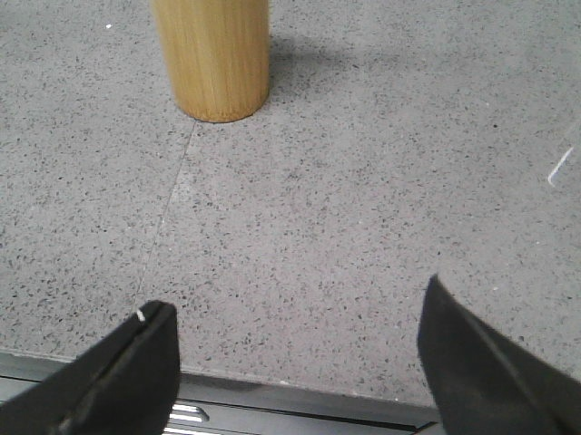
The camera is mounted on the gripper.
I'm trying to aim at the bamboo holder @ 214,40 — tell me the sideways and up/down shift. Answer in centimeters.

left: 5.2 cm, up: 7.0 cm

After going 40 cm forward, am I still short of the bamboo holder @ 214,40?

no

